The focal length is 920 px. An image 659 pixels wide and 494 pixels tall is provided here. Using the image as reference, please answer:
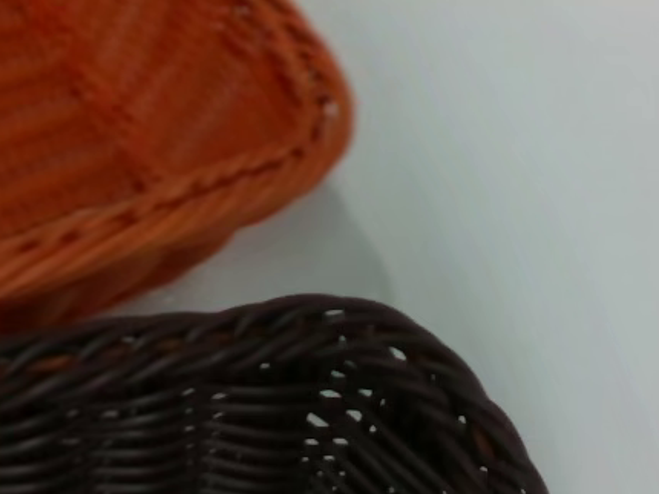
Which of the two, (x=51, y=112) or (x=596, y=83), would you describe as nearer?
(x=51, y=112)

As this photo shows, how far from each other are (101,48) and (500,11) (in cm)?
18.2

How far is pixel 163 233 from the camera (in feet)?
0.694

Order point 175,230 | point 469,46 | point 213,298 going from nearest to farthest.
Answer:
point 175,230, point 213,298, point 469,46

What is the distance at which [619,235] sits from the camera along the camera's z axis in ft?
1.193

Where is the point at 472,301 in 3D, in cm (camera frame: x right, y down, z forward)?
(5.1, 1.9, 33.1)

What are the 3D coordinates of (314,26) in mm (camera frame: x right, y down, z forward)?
(-6, -90, 386)

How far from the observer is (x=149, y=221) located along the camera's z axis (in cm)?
21.0

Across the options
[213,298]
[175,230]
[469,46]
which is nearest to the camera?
[175,230]

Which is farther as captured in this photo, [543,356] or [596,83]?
[596,83]

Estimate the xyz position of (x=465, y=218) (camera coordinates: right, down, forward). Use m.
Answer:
(0.051, -0.011, 0.351)

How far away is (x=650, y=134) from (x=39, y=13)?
250 millimetres

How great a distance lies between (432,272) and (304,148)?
109 mm

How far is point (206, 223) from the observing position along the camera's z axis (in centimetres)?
21.8

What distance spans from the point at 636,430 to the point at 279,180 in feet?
0.545

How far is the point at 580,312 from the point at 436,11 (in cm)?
15.0

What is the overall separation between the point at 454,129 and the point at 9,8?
0.174 metres

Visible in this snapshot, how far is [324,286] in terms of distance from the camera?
1.053 ft

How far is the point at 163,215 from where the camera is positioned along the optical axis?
21.3 centimetres

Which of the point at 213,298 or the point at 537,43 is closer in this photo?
the point at 213,298

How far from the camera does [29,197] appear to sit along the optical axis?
0.997ft

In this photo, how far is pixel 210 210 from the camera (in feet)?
0.718

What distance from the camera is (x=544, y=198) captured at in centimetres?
36.5
